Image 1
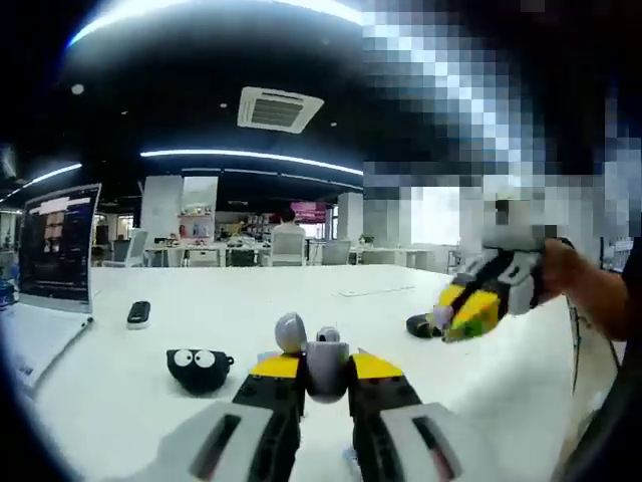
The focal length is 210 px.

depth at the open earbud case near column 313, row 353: 9.7 cm
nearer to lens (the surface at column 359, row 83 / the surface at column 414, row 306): the surface at column 414, row 306
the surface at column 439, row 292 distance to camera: 62.2 cm
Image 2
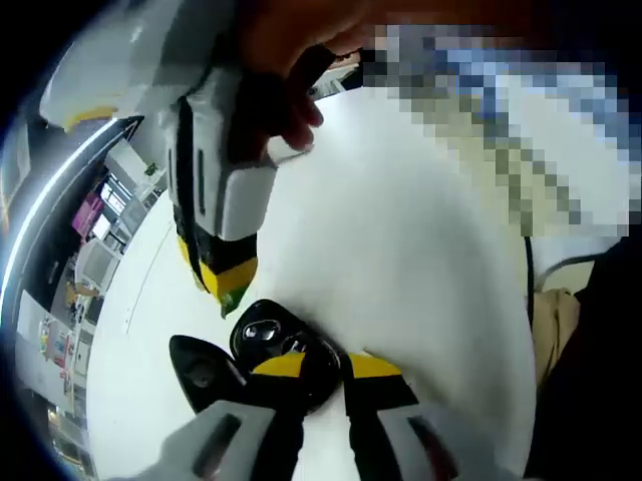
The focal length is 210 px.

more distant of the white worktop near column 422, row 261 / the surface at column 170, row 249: the surface at column 170, row 249
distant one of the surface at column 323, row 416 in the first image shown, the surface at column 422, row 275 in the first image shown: the surface at column 422, row 275 in the first image shown
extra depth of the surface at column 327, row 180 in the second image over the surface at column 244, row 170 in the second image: 18.3 cm
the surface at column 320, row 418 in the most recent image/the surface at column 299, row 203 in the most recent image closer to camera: the surface at column 320, row 418 in the most recent image
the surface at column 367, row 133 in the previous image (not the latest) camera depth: 288.9 cm
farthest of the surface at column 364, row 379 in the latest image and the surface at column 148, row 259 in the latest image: the surface at column 148, row 259 in the latest image
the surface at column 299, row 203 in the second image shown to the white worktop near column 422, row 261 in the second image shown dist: 15.6 cm
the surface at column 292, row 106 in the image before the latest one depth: 199.8 cm
